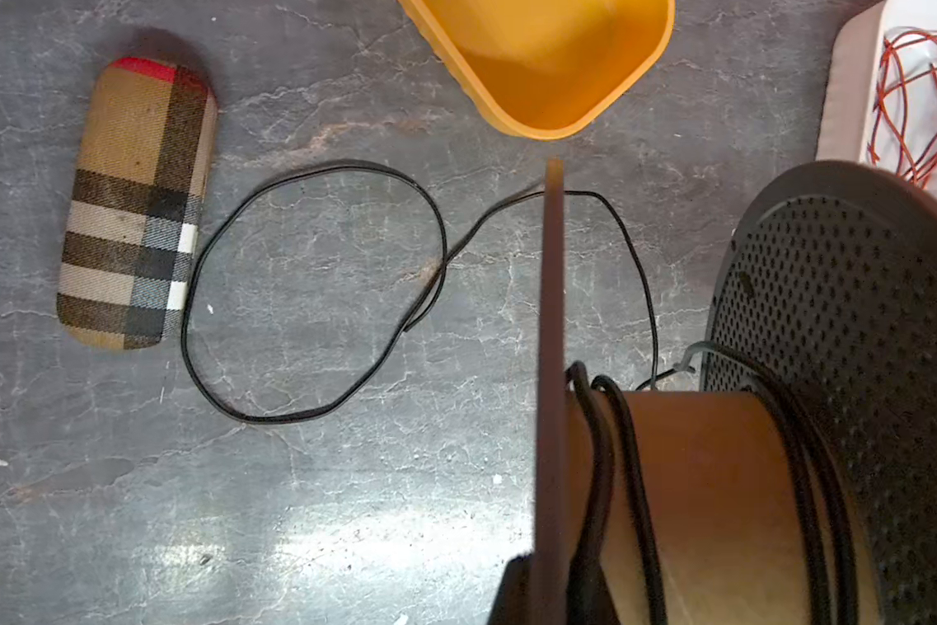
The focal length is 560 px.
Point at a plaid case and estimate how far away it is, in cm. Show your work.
Location: (147, 150)
Endpoints: (113, 348), (161, 63)
Size in pixels = √((161 - 113)² + (348 - 63)²) = 289 px
True size ≈ 15.7 cm
Depth = focal length · true size / size in pixels = 560 · 15.7 / 289 = 30.4 cm
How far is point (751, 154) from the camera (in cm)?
50.5
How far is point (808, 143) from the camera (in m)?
0.527
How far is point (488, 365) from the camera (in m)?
0.429
